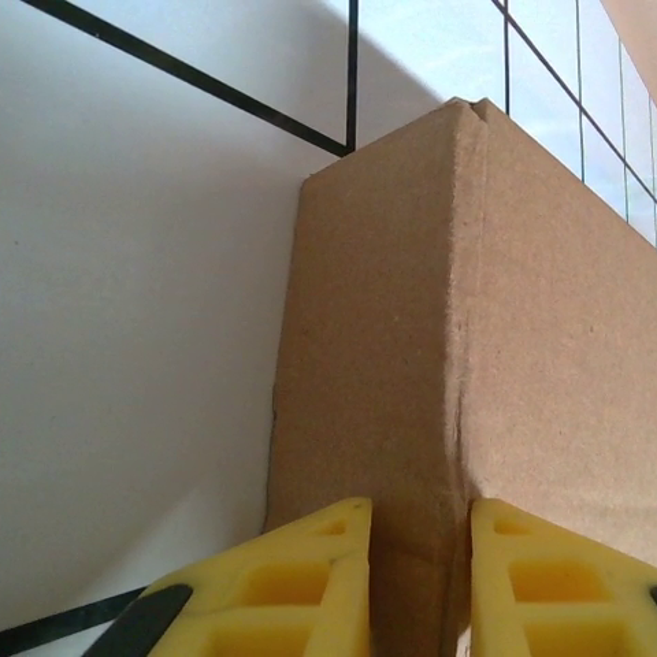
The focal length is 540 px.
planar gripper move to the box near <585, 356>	Right: 0.04 m, then up: 0.01 m.
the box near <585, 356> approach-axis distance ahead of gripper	0.04 m.
